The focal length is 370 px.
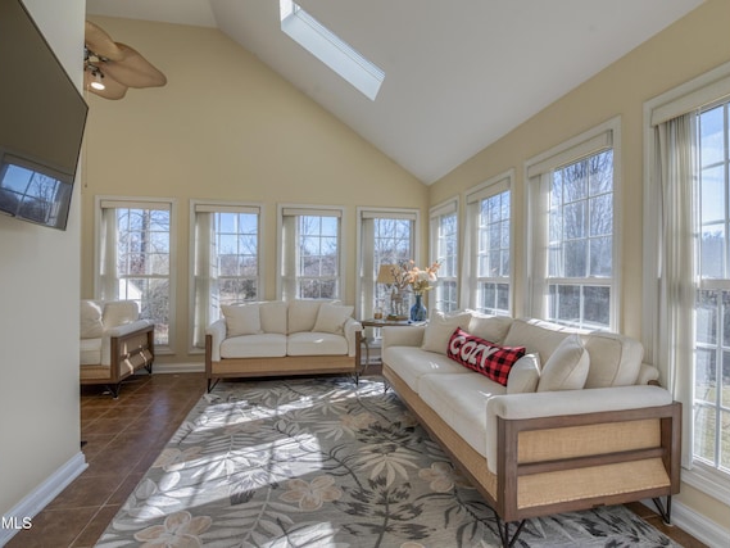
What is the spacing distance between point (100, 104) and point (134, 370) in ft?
10.8

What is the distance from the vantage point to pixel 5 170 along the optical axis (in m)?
1.56

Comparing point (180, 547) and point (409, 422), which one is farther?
point (409, 422)

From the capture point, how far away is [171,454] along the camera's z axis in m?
2.56

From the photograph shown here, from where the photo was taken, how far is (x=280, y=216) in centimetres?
499

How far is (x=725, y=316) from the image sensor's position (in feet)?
5.58

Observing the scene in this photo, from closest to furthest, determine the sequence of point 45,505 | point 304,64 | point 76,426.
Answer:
point 45,505 → point 76,426 → point 304,64

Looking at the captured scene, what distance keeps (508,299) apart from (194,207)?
3.98 m

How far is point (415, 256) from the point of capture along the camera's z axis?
210 inches

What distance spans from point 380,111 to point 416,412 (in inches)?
127

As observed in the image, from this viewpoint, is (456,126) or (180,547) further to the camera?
(456,126)

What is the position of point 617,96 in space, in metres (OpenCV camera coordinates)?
(1.55, -1.09, 2.20)

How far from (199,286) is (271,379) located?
1.58 m

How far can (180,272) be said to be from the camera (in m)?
4.82

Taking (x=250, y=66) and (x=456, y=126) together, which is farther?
(x=250, y=66)

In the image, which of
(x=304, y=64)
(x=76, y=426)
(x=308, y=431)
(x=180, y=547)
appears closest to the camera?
(x=180, y=547)

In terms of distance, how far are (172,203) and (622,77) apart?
15.7 ft

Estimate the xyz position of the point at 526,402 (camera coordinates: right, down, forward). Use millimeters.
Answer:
(730, 578, 1626)

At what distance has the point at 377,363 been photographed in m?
5.19

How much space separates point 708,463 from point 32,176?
3.52 metres

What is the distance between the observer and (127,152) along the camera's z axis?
470 cm

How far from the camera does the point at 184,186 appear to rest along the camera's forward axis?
15.7 ft

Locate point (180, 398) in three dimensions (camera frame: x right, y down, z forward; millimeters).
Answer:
(-1870, 1266, 3768)
